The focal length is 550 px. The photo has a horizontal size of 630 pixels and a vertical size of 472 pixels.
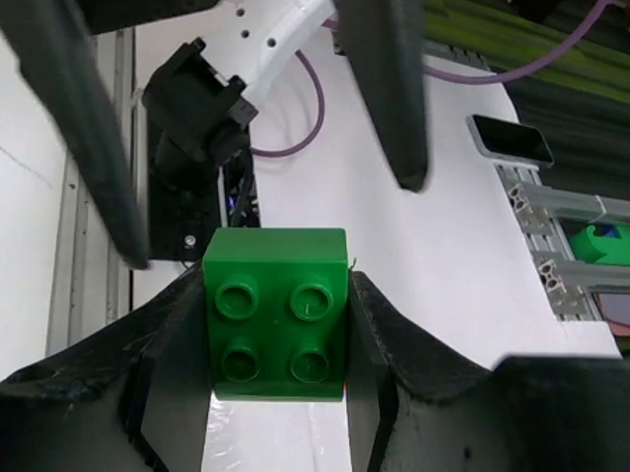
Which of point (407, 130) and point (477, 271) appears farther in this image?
point (477, 271)

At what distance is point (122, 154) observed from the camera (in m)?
0.112

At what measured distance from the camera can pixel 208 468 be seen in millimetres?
427

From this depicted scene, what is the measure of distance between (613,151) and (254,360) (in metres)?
3.185

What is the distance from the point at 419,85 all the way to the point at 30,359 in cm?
40.2

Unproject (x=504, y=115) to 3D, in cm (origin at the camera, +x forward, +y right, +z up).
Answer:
(88.2, 30.5, 19.5)

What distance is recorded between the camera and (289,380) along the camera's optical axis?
13.0 cm

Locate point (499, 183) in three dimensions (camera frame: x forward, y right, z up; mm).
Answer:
(780, 261, 74)

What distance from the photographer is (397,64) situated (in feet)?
0.373

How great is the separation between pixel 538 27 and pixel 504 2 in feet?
0.818

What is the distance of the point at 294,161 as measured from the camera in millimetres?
636

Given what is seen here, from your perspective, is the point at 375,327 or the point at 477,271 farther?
the point at 477,271

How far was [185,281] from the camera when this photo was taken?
129 millimetres

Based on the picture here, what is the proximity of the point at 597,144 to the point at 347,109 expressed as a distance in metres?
2.536

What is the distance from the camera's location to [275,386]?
0.426 ft

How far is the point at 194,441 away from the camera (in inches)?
4.72

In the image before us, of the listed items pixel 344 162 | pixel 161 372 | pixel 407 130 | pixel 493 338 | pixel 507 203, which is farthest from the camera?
pixel 507 203

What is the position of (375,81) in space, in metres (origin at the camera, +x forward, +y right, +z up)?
(0.122, 0.013, 0.035)

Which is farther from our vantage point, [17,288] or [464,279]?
[464,279]

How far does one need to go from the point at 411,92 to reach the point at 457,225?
60.3 centimetres

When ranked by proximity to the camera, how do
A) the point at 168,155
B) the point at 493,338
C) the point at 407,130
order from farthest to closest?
the point at 493,338 > the point at 168,155 > the point at 407,130

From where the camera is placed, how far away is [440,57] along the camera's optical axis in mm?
896

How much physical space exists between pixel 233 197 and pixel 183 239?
0.083 m
